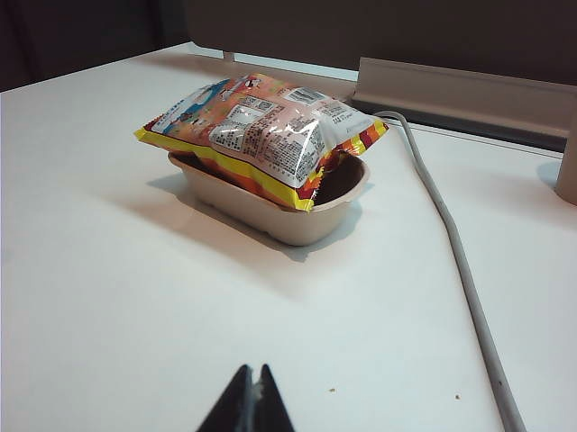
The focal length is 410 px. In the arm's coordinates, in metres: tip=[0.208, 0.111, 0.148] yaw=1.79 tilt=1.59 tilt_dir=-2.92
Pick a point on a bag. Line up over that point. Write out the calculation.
Bag: pixel (262, 130)
Spot straight below the gripper: below the picture
Gap right in the picture ≈ -0.019 m
Gap up in the picture ≈ 0.240 m
Picture right, in the arm's axes = (cos(yaw), sin(yaw)) = (cos(1.79), sin(1.79)) = (-0.217, 0.976)
Picture up, in the arm's axes = (-sin(yaw), cos(yaw)) = (-0.976, -0.217)
Move = gap right × picture right + gap up × picture up = -0.019 × (-0.217, 0.976) + 0.240 × (-0.976, -0.217) = (-0.230, -0.071) m
Target = tip + move = (0.208, 0.111) + (-0.230, -0.071) = (-0.022, 0.040) m
Distance to move = √((-0.230)² + (-0.071)²) = 0.241 m
Lined up already (within 0.02 m)? 0.241 ≥ 0.02, so no
